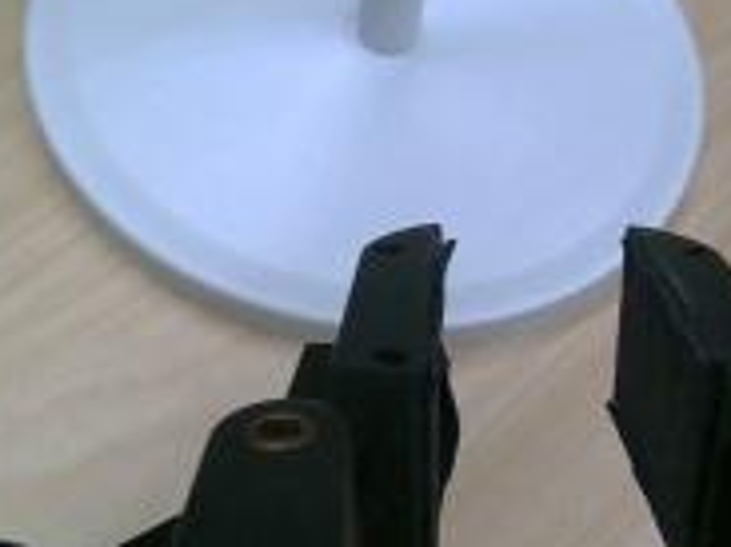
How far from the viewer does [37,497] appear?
0.209m

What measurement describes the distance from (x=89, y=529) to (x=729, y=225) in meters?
0.201

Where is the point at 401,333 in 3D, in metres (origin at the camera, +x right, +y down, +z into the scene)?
(0.004, 0.006, 0.087)

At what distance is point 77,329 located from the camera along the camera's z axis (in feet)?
0.758

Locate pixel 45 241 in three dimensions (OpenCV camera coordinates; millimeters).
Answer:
(-84, -8, 243)

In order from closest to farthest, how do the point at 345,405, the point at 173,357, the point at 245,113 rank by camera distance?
the point at 345,405 → the point at 173,357 → the point at 245,113

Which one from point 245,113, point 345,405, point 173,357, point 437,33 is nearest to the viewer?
point 345,405

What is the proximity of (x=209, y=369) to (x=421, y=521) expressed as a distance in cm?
15.0

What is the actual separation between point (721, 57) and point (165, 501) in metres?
0.237

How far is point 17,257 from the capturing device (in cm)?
24.0

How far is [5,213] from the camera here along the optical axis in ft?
0.810

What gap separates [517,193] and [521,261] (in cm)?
2.3

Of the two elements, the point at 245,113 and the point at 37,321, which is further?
the point at 245,113

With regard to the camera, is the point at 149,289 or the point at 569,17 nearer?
the point at 149,289

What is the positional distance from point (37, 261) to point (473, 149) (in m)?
0.123

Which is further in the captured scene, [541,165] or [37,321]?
[541,165]

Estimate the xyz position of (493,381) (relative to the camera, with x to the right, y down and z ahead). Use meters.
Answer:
(0.035, 0.029, 0.231)

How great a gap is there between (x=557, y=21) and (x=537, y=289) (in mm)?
105

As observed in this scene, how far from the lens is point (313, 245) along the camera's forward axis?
0.236 m

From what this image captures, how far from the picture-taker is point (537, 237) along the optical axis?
243 mm

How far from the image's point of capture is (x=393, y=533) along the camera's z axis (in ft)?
0.273

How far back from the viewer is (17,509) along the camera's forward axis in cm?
20.8

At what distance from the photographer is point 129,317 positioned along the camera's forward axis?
0.767 feet
